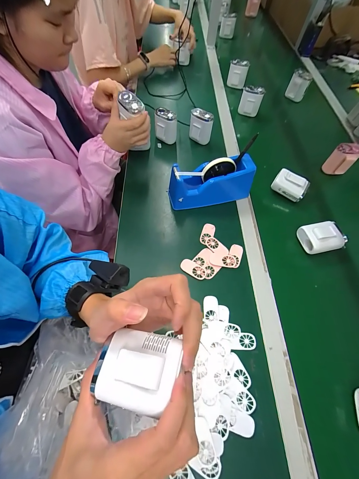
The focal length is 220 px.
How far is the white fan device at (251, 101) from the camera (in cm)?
74.1
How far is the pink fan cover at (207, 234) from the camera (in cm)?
51.9
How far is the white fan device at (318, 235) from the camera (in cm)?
50.0
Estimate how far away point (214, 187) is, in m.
0.50
